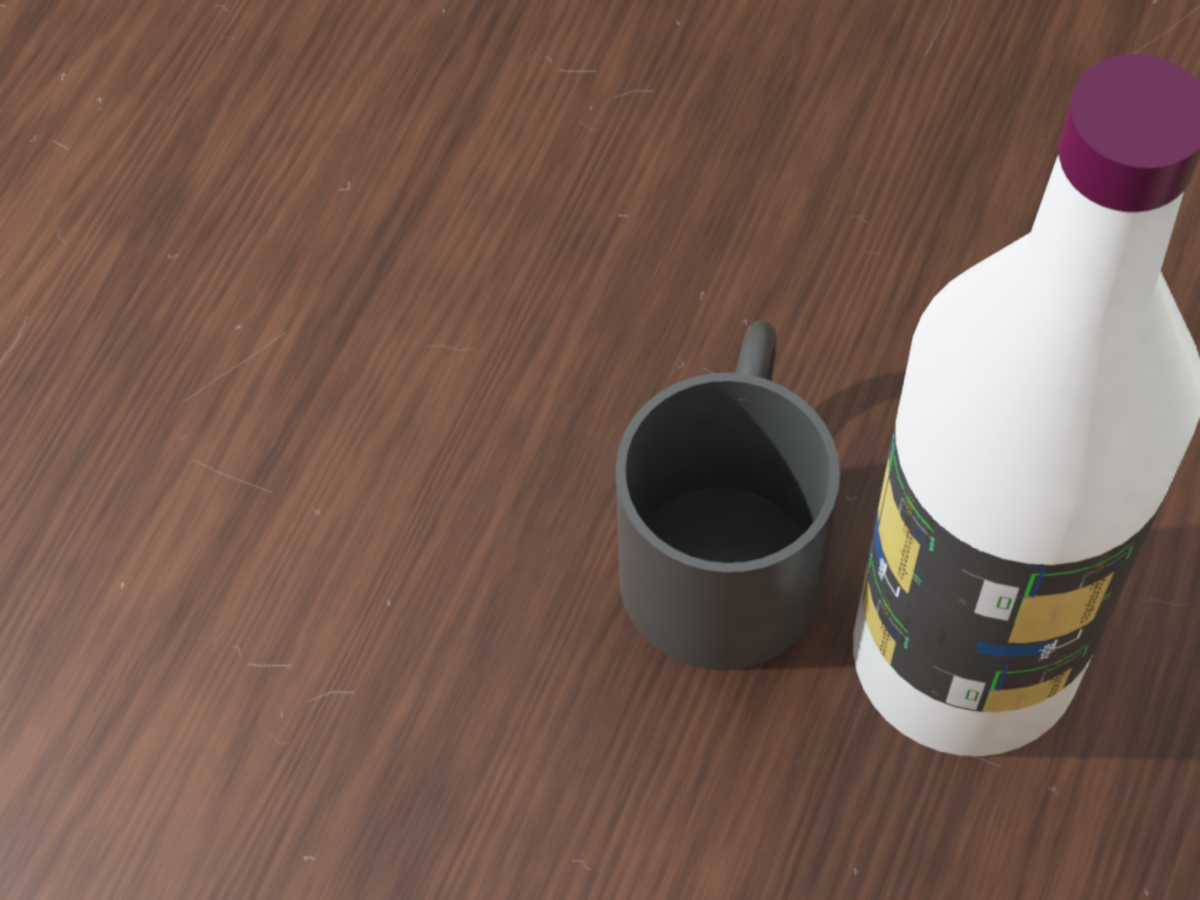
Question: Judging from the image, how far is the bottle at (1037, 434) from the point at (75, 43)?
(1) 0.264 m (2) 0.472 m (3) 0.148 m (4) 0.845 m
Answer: (2) 0.472 m

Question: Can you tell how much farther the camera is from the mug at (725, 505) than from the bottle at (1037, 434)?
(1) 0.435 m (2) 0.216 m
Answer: (2) 0.216 m

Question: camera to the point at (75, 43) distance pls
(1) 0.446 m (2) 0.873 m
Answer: (2) 0.873 m

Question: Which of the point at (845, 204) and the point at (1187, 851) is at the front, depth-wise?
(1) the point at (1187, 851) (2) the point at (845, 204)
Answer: (1) the point at (1187, 851)

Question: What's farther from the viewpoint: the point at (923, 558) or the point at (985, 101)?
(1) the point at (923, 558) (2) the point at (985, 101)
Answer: (2) the point at (985, 101)

